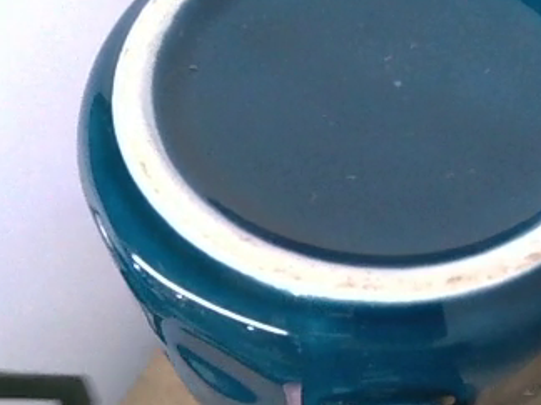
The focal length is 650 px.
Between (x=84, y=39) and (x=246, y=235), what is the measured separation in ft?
2.155

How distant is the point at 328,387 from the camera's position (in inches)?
2.89

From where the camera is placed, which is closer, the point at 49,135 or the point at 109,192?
the point at 109,192

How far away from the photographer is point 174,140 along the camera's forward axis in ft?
0.280

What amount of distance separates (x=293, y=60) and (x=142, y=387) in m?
0.611

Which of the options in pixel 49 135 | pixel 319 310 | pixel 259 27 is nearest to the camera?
pixel 319 310

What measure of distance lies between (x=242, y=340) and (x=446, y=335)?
2.3 cm

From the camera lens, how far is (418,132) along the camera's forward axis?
0.269ft

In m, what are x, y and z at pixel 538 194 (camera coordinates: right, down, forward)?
(0.032, -0.001, 0.074)

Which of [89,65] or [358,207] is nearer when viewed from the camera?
[358,207]

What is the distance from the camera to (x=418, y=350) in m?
0.069

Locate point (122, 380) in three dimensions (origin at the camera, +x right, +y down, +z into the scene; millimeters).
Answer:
(-160, 197, 733)

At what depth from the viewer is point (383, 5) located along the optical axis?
3.80 inches

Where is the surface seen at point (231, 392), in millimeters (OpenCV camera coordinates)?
(-5, 26, 88)

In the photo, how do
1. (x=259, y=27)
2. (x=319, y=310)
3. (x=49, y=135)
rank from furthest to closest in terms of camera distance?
(x=49, y=135)
(x=259, y=27)
(x=319, y=310)

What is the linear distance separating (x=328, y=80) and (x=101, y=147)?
1.20 inches

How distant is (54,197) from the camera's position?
68.4cm

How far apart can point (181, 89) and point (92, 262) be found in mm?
646

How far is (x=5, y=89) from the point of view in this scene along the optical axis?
2.155 feet

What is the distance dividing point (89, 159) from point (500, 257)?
0.172 ft

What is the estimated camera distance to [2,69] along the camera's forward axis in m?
0.654

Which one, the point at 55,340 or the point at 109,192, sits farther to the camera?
the point at 55,340

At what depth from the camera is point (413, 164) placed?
79 mm
